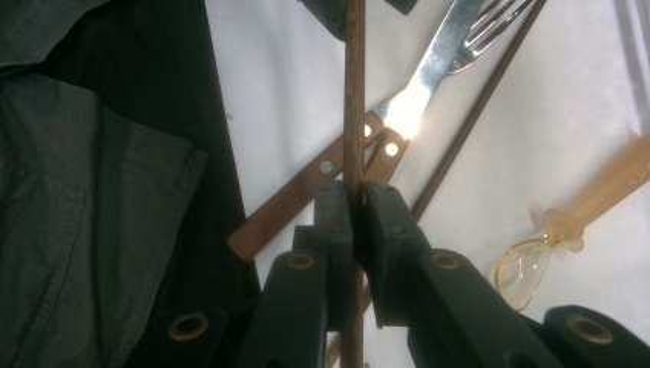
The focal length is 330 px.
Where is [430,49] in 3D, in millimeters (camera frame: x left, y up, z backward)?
(-55, 70, -173)

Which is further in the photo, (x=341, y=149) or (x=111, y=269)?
(x=111, y=269)

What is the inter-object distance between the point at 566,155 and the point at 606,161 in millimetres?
23

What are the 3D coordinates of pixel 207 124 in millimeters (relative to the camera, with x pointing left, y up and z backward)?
(84, 42, -239)

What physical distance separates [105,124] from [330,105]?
158 mm

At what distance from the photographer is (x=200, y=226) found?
0.23 metres

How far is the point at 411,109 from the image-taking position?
0.560 ft

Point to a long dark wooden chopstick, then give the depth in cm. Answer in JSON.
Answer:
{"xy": [353, 98], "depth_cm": 9.0}

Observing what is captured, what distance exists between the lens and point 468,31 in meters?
0.18

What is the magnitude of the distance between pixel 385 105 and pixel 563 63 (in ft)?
0.35

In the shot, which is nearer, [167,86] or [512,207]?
[512,207]

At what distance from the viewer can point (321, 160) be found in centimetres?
16.4

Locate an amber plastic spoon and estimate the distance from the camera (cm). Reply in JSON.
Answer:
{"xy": [566, 223], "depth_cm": 17.3}

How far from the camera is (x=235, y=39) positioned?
0.573 ft

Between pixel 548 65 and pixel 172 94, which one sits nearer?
pixel 548 65

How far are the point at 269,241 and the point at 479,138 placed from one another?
0.408ft

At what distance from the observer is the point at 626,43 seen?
18.8cm

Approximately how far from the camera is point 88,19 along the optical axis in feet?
0.74

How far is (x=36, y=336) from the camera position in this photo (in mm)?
204
